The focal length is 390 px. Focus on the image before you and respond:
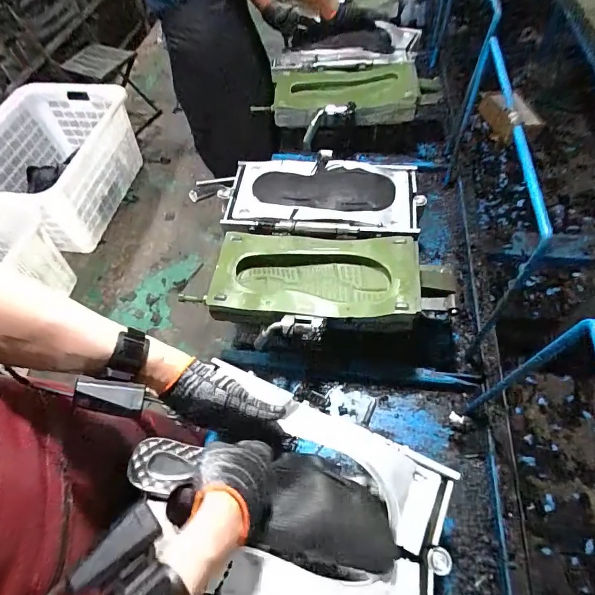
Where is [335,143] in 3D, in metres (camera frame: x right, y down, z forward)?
(0.111, -0.457, 1.162)

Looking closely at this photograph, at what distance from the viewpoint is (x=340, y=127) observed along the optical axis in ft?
3.533

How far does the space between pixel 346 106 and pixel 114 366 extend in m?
0.826

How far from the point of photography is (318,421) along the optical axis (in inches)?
22.49

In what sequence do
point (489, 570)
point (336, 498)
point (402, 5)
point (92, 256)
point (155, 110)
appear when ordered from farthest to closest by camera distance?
1. point (155, 110)
2. point (92, 256)
3. point (402, 5)
4. point (489, 570)
5. point (336, 498)

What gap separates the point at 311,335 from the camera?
639 millimetres

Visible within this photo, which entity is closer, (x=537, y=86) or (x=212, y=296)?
(x=212, y=296)

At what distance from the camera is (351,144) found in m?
1.159

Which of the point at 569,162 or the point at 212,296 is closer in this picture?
the point at 212,296

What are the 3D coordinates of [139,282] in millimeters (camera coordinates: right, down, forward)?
(-765, -74, 1903)

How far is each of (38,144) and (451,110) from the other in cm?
217.1

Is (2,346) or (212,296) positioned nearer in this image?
(2,346)

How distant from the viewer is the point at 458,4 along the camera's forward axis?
57.15 inches

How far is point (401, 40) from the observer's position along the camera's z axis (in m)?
1.118

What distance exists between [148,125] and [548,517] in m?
2.900

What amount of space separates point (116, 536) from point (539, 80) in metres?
2.821

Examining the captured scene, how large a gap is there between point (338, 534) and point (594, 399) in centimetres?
138.1

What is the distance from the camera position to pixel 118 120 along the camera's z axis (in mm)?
2137

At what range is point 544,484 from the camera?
133.3cm

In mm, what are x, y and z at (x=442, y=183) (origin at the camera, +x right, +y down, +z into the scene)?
(392, -308, 1057)

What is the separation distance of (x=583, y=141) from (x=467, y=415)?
199.9 centimetres

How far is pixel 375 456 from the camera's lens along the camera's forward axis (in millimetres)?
550

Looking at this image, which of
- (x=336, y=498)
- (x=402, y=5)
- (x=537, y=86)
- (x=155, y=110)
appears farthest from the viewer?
(x=155, y=110)
